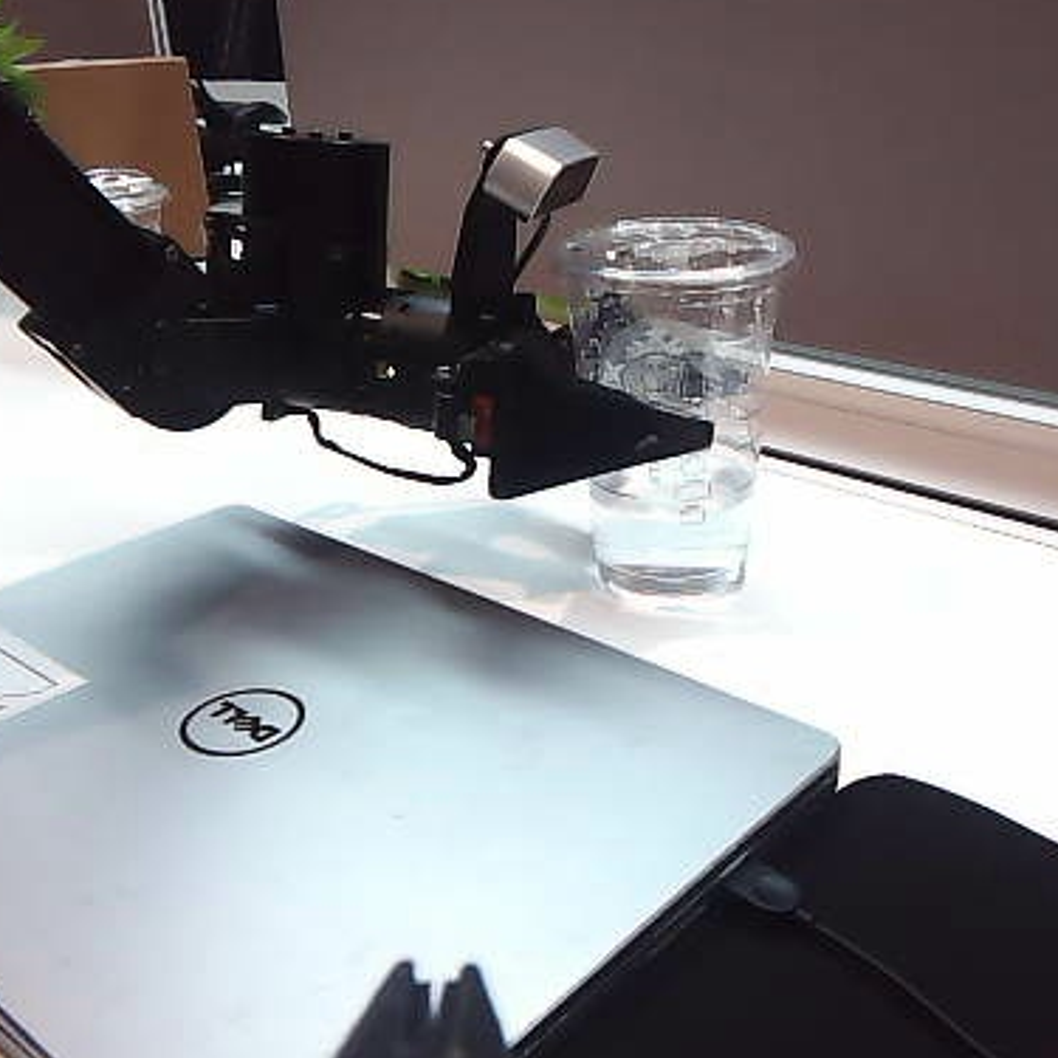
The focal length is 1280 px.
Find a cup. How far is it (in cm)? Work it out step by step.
Location: (684, 339)
Endpoints: (679, 218), (679, 596)
Span in pixels = 596 - 218 = 378 px
True span ≈ 15.4 cm
Depth = focal length · true span / span in pixels = 1280 · 15.4 / 378 = 52.1 cm
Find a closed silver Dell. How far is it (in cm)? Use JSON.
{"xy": [249, 780], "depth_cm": 39.3}
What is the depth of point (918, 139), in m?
0.71
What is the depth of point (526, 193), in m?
0.48
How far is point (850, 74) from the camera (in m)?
0.72
